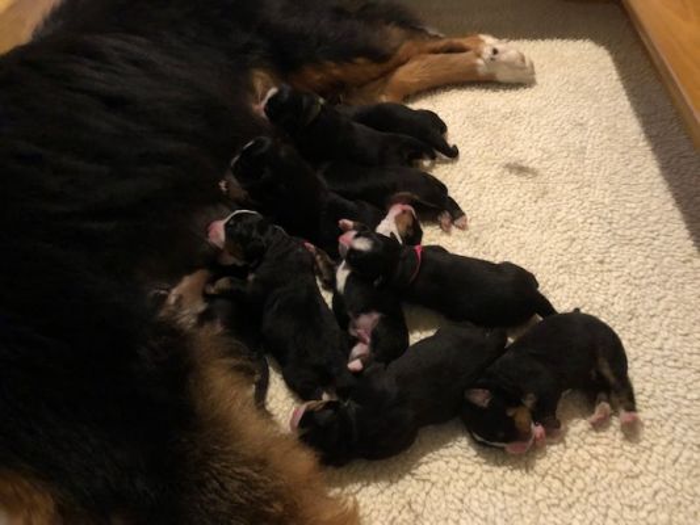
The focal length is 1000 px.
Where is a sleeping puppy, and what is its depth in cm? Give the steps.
Pixel: (401, 397)
Edges: (311, 446), (503, 334)
Size in pixels = sqrt((503 - 311)^2 + (446 - 334)^2) = 222 px
Real size: about 19.6 cm
Distance from the camera = focal length * real size / size in pixels = 1000 * 19.6 / 222 = 88.3 cm
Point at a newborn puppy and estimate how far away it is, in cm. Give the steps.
Pixel: (447, 278)
Edges: (339, 247), (552, 313)
Size in pixels = sqrt((552 - 339)^2 + (313 - 247)^2) = 223 px
Real size: about 21.4 cm
Distance from the camera = focal length * real size / size in pixels = 1000 * 21.4 / 223 = 96.0 cm
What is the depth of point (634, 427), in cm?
90.5
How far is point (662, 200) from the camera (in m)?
1.103
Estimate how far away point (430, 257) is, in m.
0.975
